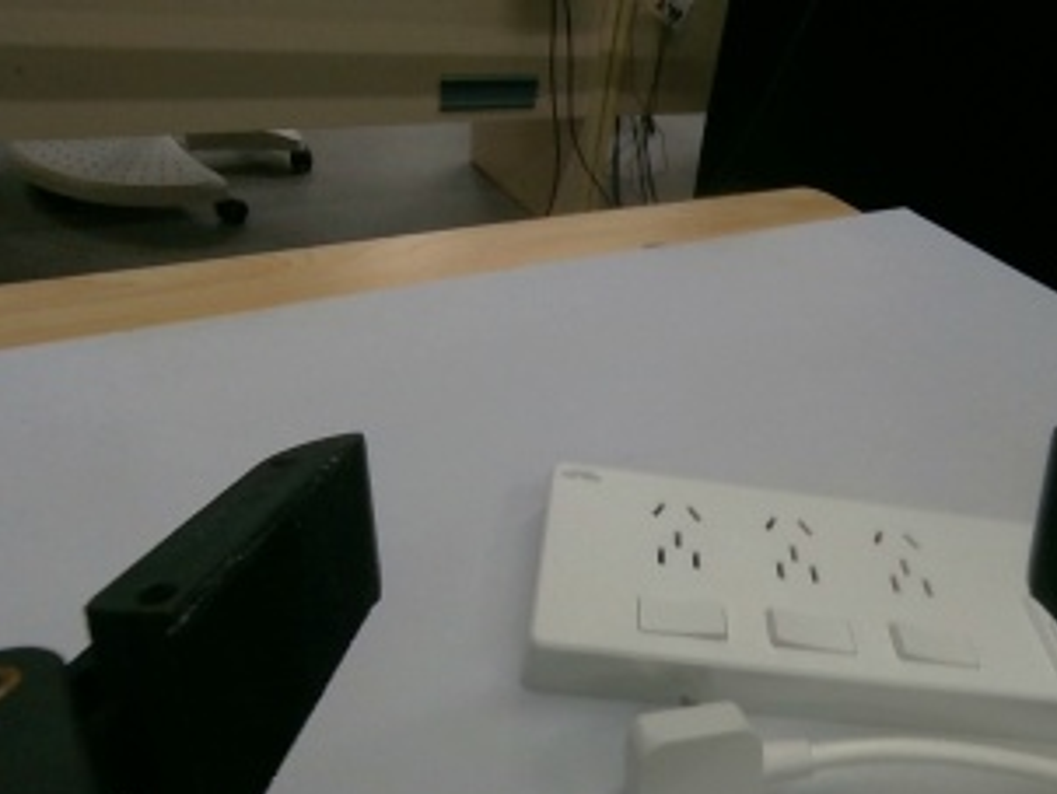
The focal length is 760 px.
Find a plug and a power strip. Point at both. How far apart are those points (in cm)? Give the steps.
Plug: pixel (691, 743), depth ≈ 20.5 cm
Power strip: pixel (778, 603), depth ≈ 26.3 cm
Offset in the image plane ≈ 4.3 cm
Depth offset = 26.3 − 20.5 = 5.8 cm
Straight-line distance = √(offset in the image plane² + depth offset²) = √(4.3² + 5.8²) = 7.2 cm
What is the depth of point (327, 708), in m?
0.23
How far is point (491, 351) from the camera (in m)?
0.39
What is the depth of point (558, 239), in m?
0.54
